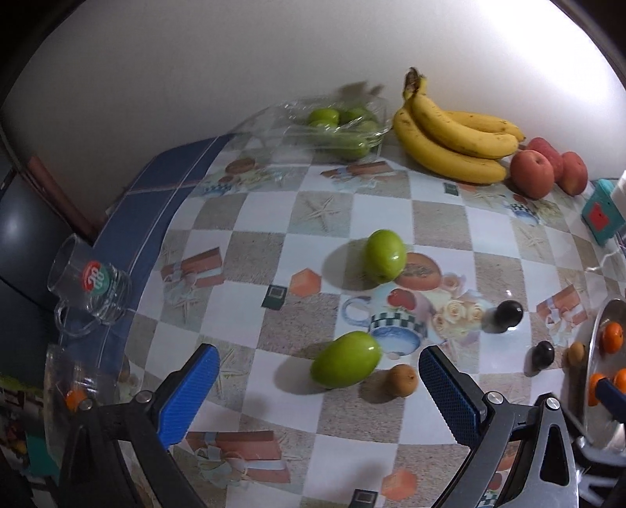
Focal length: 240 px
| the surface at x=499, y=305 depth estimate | 0.172m. |
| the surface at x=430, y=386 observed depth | 0.092m. |
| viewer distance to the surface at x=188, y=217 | 0.291m. |
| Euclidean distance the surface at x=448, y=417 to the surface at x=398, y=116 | 0.323m. |
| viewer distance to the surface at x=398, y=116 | 0.251m. |
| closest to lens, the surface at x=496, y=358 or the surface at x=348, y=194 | The surface at x=496, y=358. |
